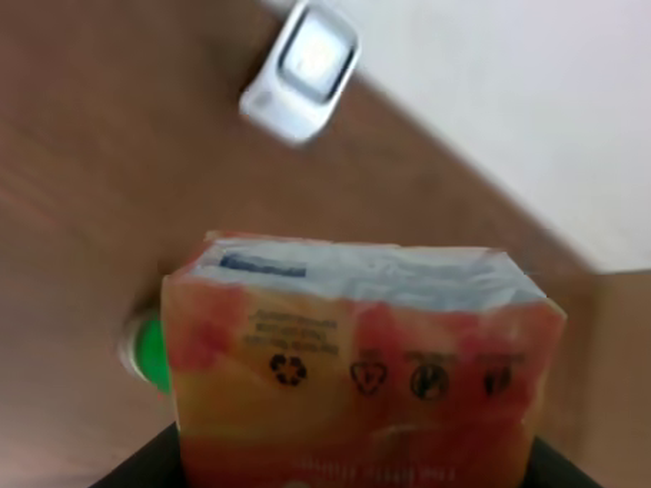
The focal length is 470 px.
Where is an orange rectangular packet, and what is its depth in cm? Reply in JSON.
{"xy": [361, 352], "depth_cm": 6.2}
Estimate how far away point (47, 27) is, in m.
0.412
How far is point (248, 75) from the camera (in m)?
0.525
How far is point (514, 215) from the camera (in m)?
0.803
